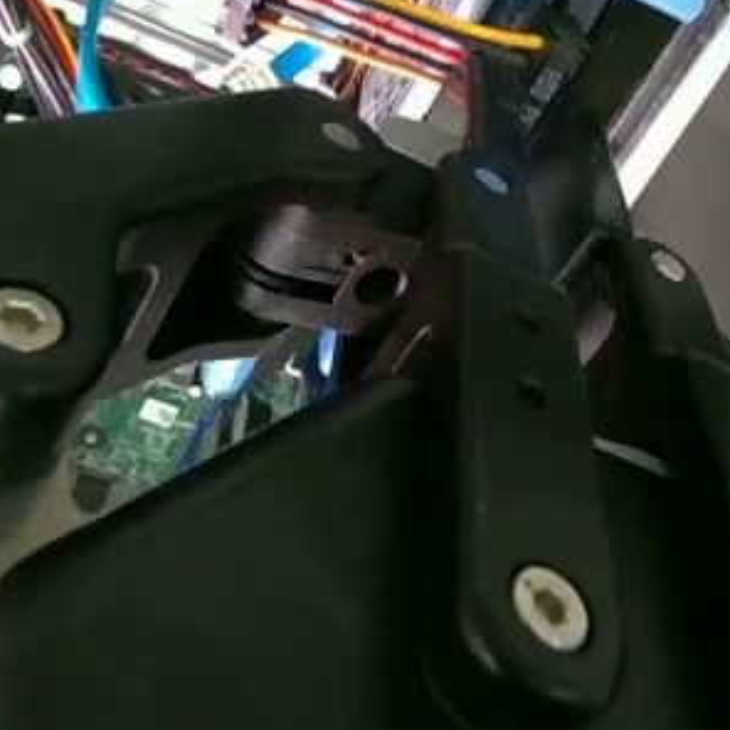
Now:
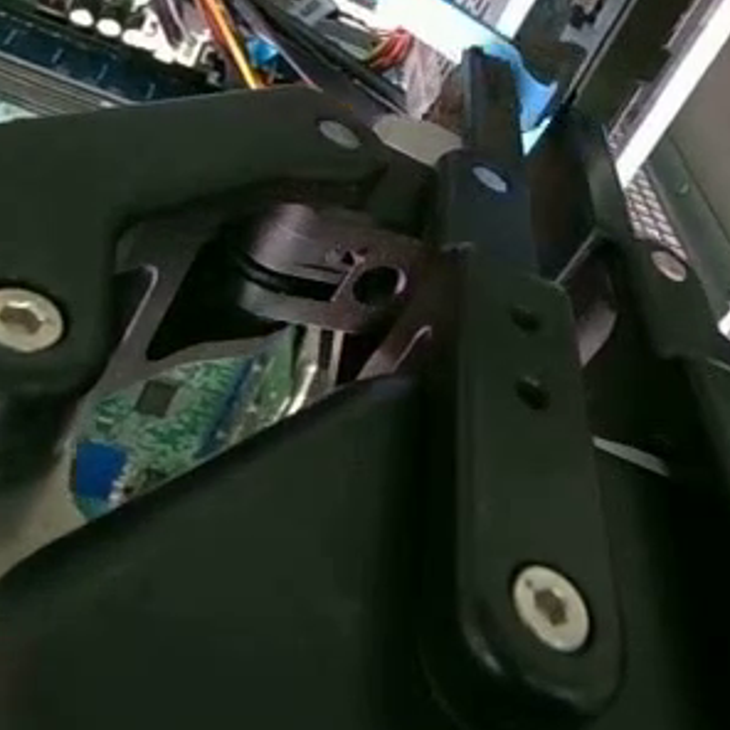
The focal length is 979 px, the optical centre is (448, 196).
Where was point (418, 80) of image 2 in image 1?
hidden
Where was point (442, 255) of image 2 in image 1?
on the gripper
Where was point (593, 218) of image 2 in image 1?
on the gripper
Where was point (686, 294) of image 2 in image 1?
on the gripper
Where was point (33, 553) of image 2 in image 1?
on the gripper
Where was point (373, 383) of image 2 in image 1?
on the gripper
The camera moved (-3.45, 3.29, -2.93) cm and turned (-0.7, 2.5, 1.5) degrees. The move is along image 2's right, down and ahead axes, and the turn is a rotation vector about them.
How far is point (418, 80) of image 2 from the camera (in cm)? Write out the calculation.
Match in image 1: hidden, so can't triangulate
Depth ~ 28.1 cm
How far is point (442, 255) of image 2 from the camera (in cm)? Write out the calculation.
Match in image 1: it moves with the camera, so can't triangulate
Depth ~ 10.2 cm
